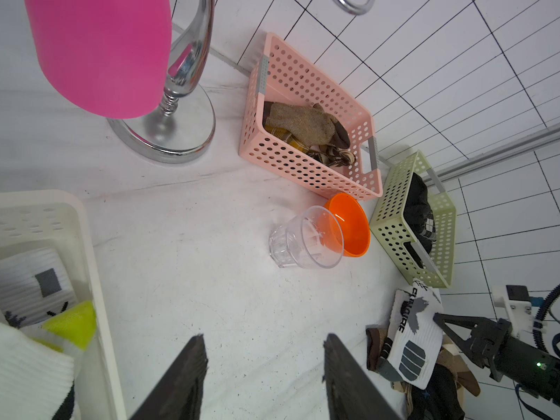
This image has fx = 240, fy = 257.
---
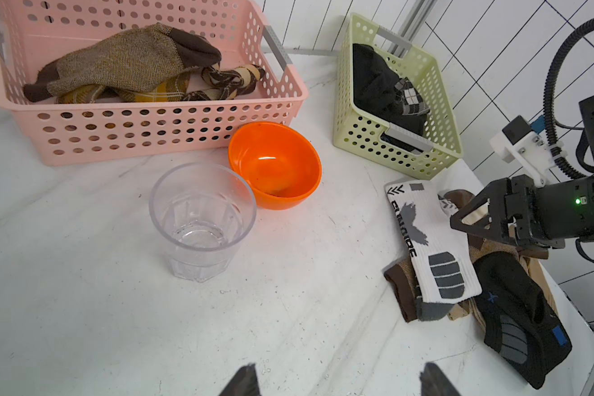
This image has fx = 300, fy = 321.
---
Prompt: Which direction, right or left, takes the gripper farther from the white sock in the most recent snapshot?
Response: left

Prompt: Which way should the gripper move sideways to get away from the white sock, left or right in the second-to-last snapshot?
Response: right

